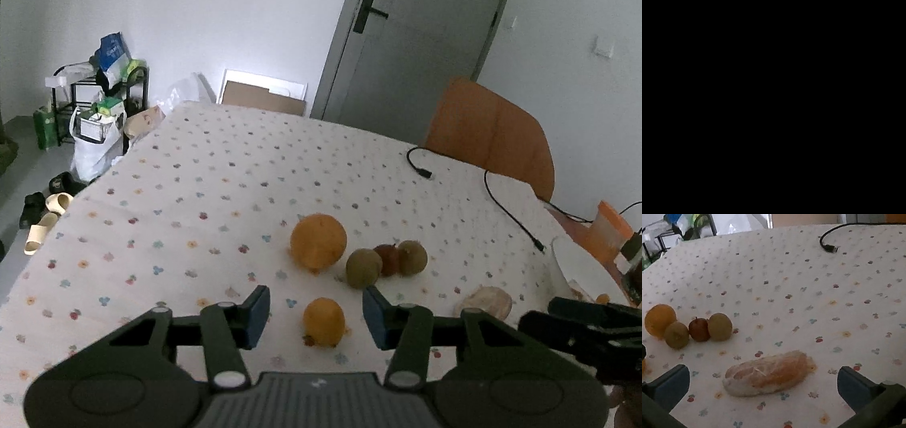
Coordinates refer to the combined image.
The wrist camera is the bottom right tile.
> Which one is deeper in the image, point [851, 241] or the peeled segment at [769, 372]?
point [851, 241]
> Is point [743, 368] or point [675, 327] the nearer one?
point [743, 368]
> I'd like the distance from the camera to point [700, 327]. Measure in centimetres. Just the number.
25
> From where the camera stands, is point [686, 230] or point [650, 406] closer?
point [650, 406]
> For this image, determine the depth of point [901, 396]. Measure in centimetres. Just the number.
8
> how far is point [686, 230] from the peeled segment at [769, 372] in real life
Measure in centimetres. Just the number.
177
